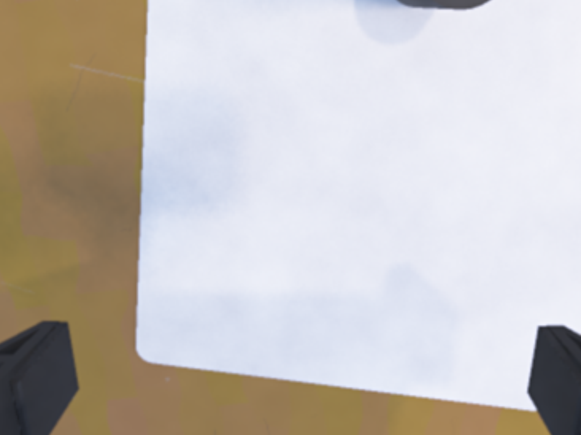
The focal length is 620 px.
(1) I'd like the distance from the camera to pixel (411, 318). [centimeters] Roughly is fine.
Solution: I'd estimate 28 centimeters.
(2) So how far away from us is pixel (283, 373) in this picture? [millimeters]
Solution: Close to 289 millimeters.
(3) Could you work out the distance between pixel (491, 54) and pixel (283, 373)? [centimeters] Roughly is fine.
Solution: Around 17 centimeters, point to point.
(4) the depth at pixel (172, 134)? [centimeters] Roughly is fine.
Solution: 25 centimeters.
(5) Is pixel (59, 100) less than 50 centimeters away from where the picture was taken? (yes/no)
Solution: yes
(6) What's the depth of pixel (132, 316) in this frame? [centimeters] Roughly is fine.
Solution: That's 28 centimeters.
